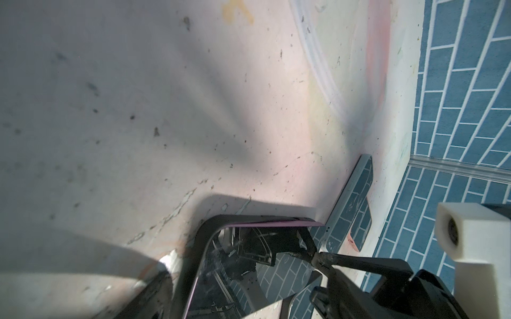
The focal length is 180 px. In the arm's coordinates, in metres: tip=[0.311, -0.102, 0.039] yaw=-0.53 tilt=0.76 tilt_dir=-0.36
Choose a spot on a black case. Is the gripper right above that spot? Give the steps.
Black case: at (200, 234)
Spot straight below the gripper: (220, 252)
Offset right in the picture ≈ -0.010 m
Offset up in the picture ≈ 0.016 m
Picture right, in the arm's axes = (cos(yaw), sin(yaw)) = (cos(-0.53), sin(-0.53)) = (0.863, -0.506)
Picture up, in the arm's axes = (-sin(yaw), cos(yaw)) = (0.506, 0.863)
Move = offset right * picture right + offset up * picture up = -0.010 * (0.863, -0.506) + 0.016 * (0.506, 0.863) = (-0.001, 0.019) m
Target = tip + move = (0.311, -0.102) + (-0.001, 0.019) = (0.310, -0.083) m
Length of the move = sqrt((-0.001)^2 + 0.019^2) = 0.019 m
Lined up (within 0.02 m)? 0.019 < 0.02, so yes
